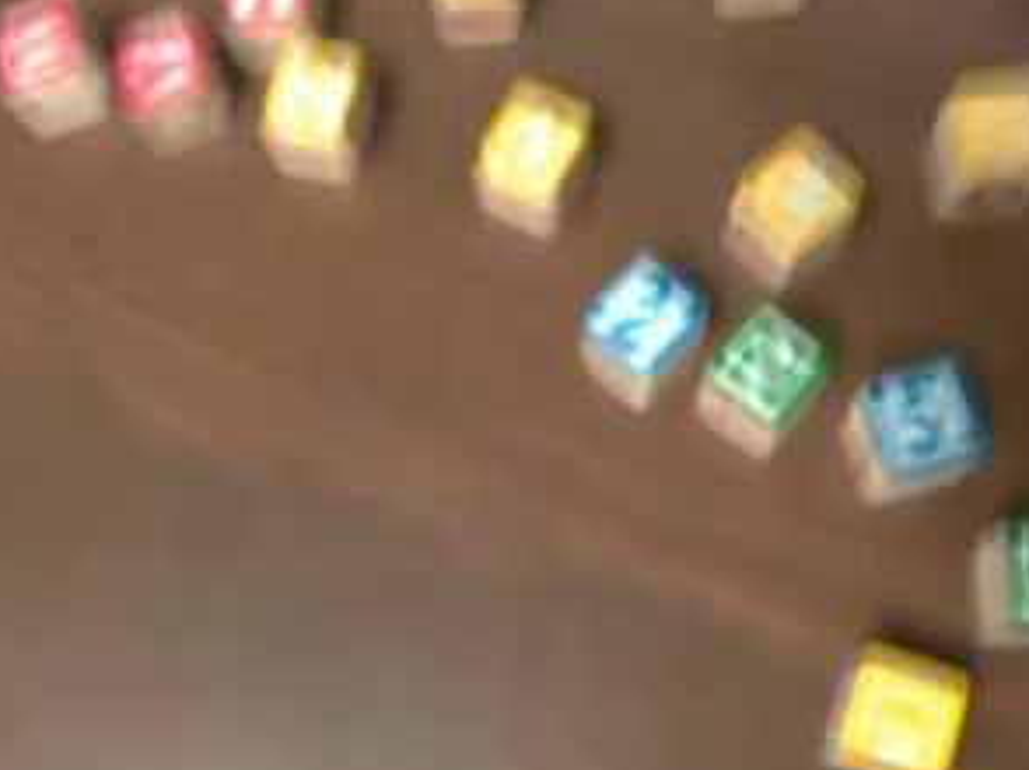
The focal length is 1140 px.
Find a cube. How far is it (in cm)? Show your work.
Location: (775, 358)
Edges: (722, 351), (804, 412)
Apparent size = √((804 - 722)² + (412 - 351)²) = 102 px
True size ≈ 3.2 cm
Distance from the camera = focal length × true size / apparent size = 1140 × 3.2 / 102 = 35.8 cm
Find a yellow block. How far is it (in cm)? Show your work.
Location: (897, 722)
Edges: (848, 700), (957, 737)
Apparent size = √((957 - 848)² + (737 - 700)²) = 115 px
True size ≈ 3.2 cm
Distance from the camera = focal length × true size / apparent size = 1140 × 3.2 / 115 = 31.7 cm
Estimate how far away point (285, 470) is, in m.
0.404
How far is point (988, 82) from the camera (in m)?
0.411
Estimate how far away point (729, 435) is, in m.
0.388
